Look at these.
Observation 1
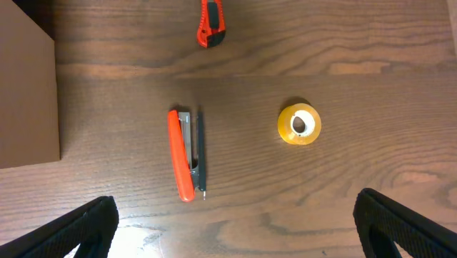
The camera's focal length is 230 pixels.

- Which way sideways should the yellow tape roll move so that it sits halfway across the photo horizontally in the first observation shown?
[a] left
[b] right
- [a]
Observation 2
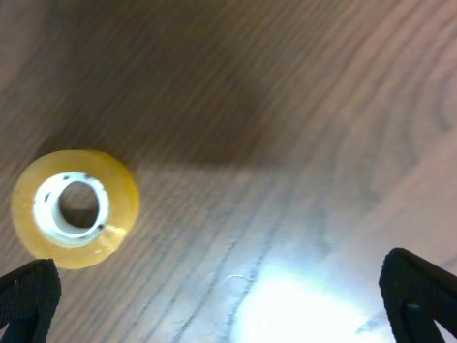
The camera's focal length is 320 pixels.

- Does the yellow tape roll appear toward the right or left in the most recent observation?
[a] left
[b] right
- [a]
